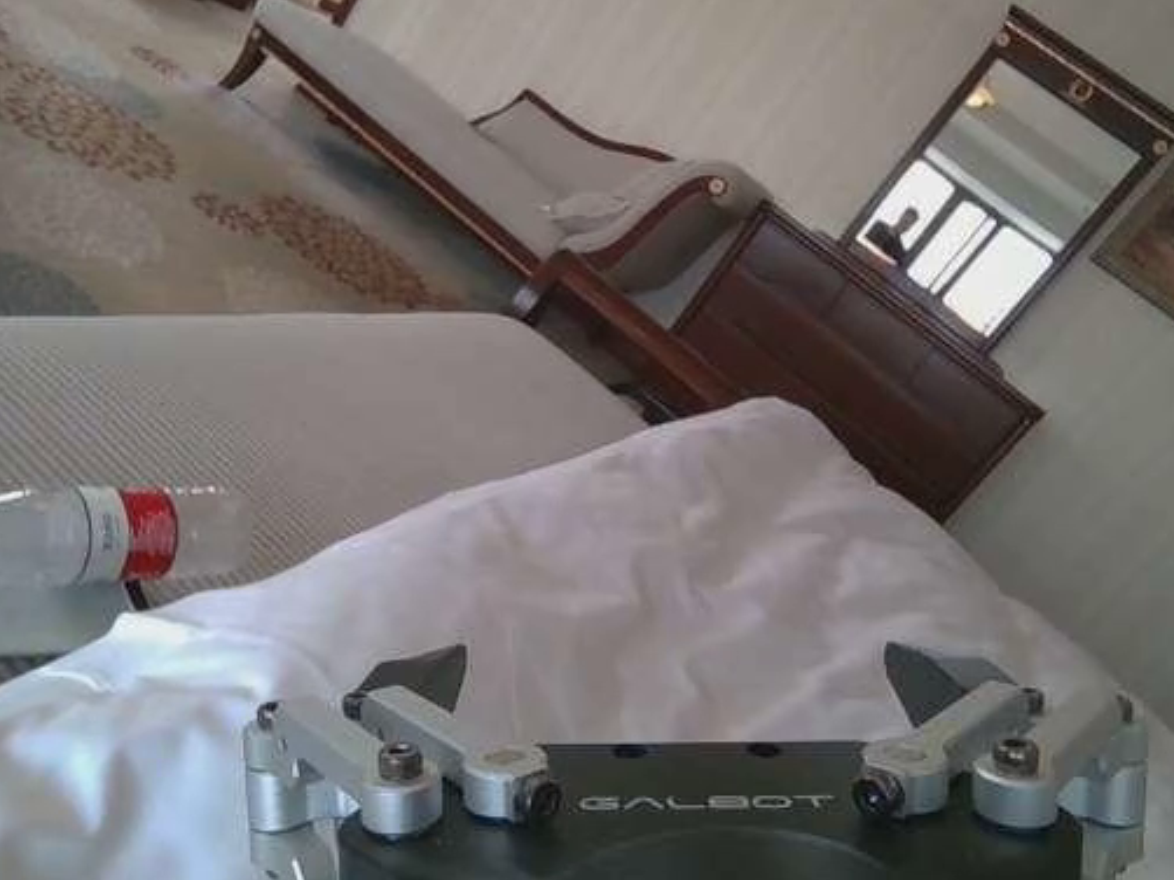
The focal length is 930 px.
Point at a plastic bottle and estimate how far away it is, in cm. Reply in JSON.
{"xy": [76, 534], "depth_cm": 56.5}
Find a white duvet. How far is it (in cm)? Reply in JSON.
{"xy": [705, 579], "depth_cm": 76.3}
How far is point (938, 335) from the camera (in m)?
2.957
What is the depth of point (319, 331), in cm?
115.0
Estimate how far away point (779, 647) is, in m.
0.762
